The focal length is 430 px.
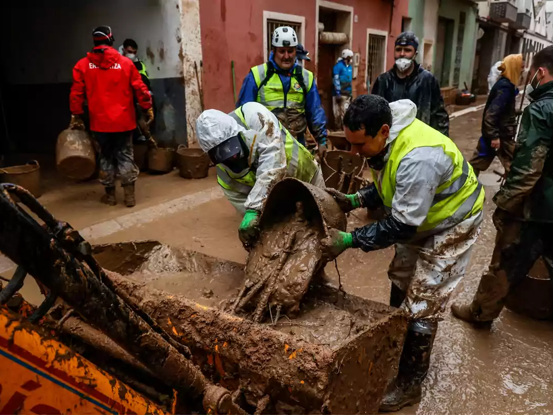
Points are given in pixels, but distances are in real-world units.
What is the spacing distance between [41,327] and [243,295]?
4.67ft

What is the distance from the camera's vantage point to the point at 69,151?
4594 mm

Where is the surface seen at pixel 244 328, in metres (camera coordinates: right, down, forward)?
(-0.15, 0.58, 2.05)

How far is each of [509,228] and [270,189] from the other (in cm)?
157

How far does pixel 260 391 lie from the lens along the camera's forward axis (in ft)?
6.78

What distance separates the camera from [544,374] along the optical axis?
2672 millimetres

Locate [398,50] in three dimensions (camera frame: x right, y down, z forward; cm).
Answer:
(127, -164, 448)

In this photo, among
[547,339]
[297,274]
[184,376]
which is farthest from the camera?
[547,339]

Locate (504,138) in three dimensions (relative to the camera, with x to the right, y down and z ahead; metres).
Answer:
(2.67, -0.81, 5.03)

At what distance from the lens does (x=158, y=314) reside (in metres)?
2.31

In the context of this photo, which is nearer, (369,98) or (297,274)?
(369,98)

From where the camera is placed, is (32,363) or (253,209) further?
(253,209)

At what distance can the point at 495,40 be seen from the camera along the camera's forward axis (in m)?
22.7

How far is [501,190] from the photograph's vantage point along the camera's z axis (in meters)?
2.74

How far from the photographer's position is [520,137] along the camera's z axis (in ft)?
8.42

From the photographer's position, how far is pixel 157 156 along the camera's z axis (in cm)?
651

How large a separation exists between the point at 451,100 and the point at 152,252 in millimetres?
16433

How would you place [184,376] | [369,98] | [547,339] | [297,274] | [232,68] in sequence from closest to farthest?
[184,376] < [369,98] < [297,274] < [547,339] < [232,68]

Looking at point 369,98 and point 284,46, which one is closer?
point 369,98

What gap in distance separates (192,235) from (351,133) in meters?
2.88

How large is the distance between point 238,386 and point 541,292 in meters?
2.33

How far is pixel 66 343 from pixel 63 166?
11.1ft

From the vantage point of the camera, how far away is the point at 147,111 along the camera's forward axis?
528 cm
